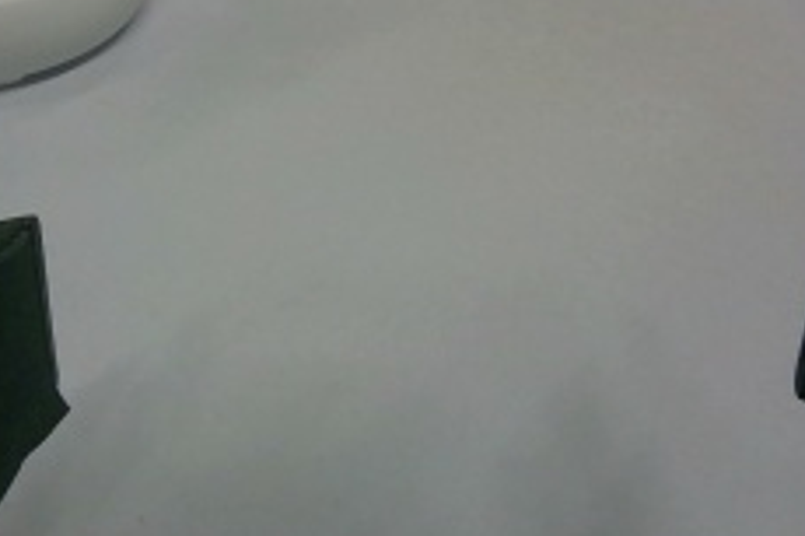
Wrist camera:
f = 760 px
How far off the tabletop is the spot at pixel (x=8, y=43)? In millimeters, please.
approximately 18 mm
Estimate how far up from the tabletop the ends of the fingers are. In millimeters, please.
approximately 59 mm
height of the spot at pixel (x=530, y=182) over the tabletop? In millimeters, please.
approximately 0 mm
